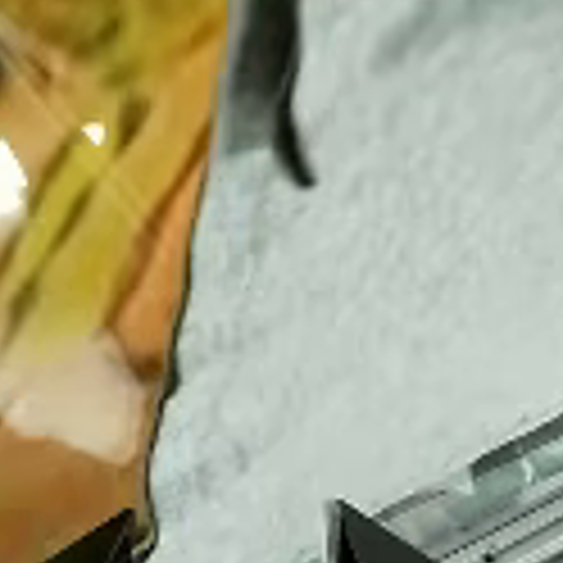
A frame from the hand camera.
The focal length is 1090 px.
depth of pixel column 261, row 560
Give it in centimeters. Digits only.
40.2
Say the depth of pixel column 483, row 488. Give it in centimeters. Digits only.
48.3
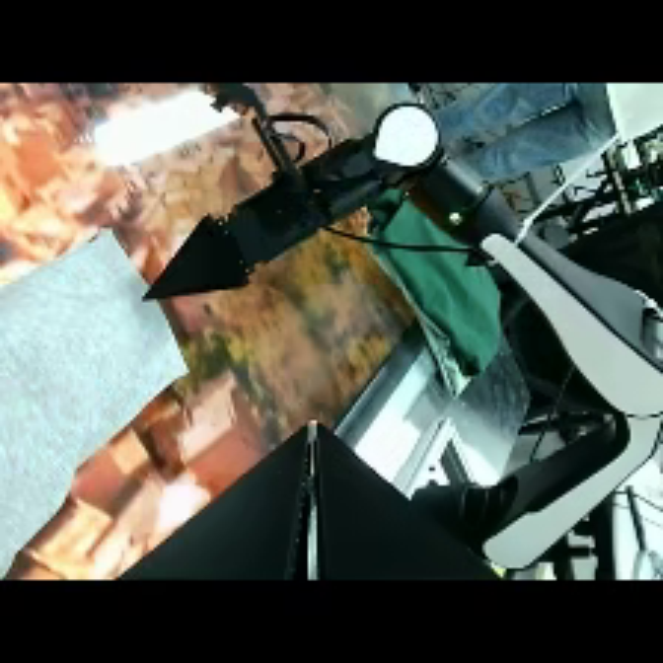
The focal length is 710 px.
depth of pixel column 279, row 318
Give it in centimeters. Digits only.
76.0
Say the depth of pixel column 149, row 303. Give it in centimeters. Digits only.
59.3
